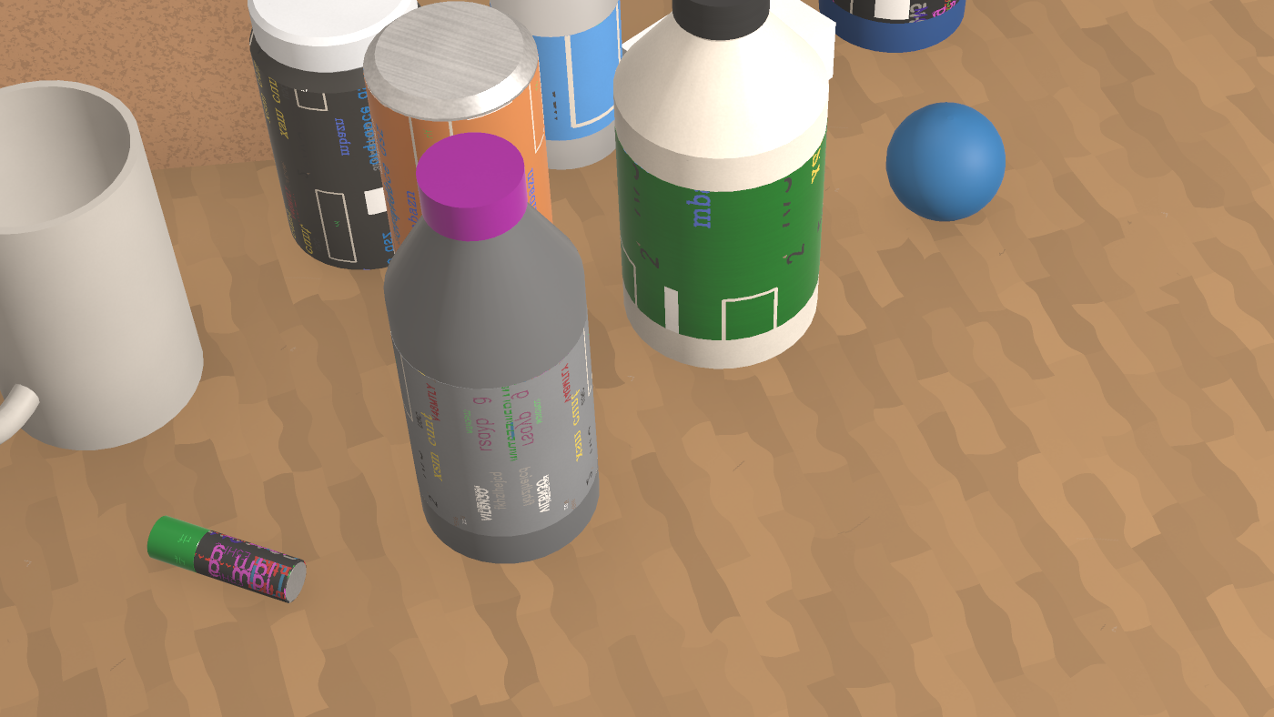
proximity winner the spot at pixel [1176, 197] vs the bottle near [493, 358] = The bottle near [493, 358].
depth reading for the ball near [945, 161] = 724 millimeters.
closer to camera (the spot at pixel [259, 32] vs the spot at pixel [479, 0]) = The spot at pixel [259, 32].
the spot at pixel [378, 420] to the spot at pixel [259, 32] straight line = 135 millimeters.
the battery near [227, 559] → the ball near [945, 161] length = 282 millimeters.
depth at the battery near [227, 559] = 650 millimeters.
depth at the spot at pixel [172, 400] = 701 millimeters.
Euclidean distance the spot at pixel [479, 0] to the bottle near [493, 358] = 299 millimeters.
